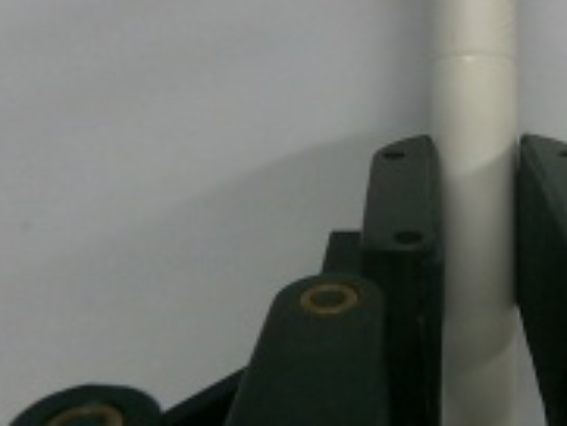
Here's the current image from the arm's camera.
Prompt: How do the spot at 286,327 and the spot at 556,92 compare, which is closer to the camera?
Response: the spot at 286,327

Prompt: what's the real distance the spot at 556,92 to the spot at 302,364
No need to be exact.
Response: roughly 8 cm

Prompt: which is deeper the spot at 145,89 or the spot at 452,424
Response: the spot at 145,89

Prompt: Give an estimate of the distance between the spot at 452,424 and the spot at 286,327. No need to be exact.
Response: roughly 4 cm

